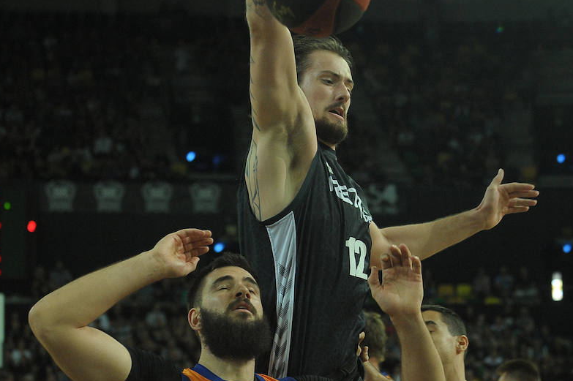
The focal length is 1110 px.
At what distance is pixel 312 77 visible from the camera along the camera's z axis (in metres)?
4.38

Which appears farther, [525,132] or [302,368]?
[525,132]

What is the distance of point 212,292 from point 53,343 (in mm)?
701

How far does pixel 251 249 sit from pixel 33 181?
723 inches

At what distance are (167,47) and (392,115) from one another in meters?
5.88

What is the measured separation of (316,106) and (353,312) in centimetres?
81

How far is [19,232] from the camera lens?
16889mm

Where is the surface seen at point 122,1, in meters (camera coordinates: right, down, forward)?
(-4.23, -4.87, 29.00)

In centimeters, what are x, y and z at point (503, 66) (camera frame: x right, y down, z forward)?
(548, -313, 2818)

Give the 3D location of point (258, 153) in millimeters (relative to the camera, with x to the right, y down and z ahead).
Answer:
(-102, -134, 4085)

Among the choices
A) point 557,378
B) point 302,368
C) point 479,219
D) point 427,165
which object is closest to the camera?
point 302,368

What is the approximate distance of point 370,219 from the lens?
4.61 m

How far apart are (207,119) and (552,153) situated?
26.8 feet

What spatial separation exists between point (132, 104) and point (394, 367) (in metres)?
9.71

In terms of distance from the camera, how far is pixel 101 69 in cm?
2714

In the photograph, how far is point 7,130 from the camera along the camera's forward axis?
81.9ft

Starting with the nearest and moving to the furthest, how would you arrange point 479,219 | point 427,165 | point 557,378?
point 479,219 → point 557,378 → point 427,165

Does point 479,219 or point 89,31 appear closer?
point 479,219

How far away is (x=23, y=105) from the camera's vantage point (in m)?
25.8

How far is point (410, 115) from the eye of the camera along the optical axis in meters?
27.3

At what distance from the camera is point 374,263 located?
3.85m

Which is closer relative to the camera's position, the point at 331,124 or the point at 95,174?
the point at 331,124

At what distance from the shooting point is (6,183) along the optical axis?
17.4m
